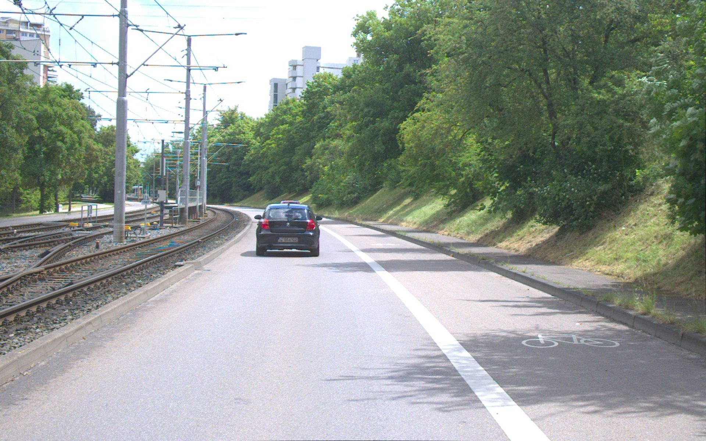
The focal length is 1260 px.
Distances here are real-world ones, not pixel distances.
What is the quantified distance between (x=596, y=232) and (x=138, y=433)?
22.4 meters

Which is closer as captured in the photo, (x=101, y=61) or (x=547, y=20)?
(x=547, y=20)

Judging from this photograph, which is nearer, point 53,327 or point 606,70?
point 53,327

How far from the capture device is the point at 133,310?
646 inches

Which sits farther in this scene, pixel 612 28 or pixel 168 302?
pixel 612 28

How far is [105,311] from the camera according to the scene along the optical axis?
631 inches

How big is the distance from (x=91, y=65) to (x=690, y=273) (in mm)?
26035

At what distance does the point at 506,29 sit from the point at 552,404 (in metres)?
20.5

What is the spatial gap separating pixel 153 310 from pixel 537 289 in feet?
24.7

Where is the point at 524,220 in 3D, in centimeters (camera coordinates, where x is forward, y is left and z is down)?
(3948, -544, 14)

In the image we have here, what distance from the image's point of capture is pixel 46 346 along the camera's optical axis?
38.8ft

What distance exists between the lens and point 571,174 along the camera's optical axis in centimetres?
2929

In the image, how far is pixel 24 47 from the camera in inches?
2872

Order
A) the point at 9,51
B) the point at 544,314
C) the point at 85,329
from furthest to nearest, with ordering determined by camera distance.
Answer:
the point at 9,51, the point at 544,314, the point at 85,329

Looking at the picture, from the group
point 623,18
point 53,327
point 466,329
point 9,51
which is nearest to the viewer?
point 53,327

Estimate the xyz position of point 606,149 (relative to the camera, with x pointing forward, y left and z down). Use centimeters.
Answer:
(2944, -599, -156)

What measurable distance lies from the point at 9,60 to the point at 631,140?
49732mm

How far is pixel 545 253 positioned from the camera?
31.0m

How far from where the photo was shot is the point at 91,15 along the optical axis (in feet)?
136

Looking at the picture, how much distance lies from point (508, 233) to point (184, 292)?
810 inches

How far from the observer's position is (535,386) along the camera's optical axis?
10.6m

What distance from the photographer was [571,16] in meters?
29.7

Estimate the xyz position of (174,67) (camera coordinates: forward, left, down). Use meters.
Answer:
(41.57, 5.80, -4.89)
